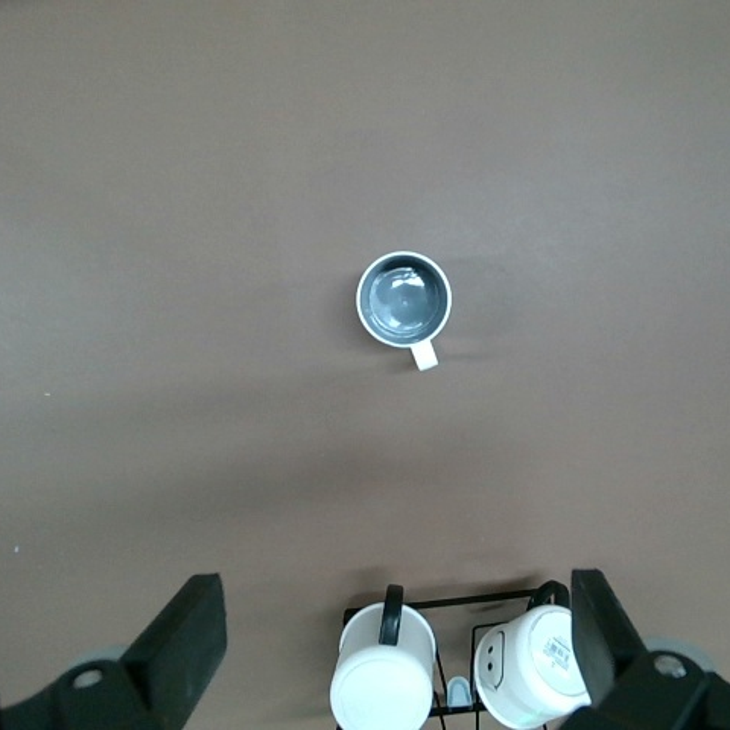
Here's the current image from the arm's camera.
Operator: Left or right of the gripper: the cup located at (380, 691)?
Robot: left
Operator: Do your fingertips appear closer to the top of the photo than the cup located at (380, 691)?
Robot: yes
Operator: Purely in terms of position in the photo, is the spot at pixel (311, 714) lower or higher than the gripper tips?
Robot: lower
